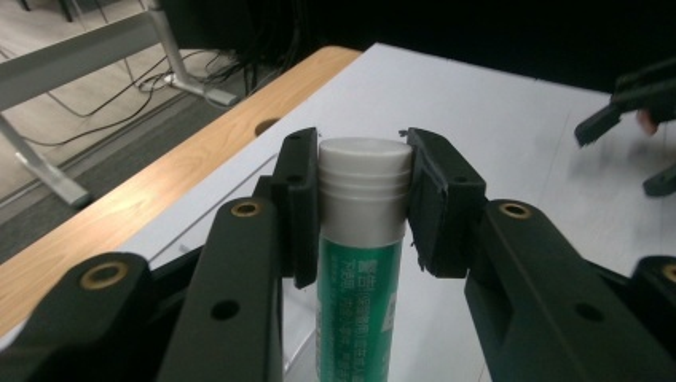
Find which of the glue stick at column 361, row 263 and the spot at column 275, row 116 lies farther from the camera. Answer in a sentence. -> Of the glue stick at column 361, row 263 and the spot at column 275, row 116, the more remote from the camera is the spot at column 275, row 116.
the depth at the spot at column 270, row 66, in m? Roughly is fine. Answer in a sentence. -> From the lens, the spot at column 270, row 66 is about 1.90m away.
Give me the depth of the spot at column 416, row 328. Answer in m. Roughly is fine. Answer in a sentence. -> Relative to the camera, the spot at column 416, row 328 sits at a depth of 0.25m.
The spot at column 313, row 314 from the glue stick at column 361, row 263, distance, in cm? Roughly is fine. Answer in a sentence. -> The estimated distance from the glue stick at column 361, row 263 to the spot at column 313, row 314 is 17cm.
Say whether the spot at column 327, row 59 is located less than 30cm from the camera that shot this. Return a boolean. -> False
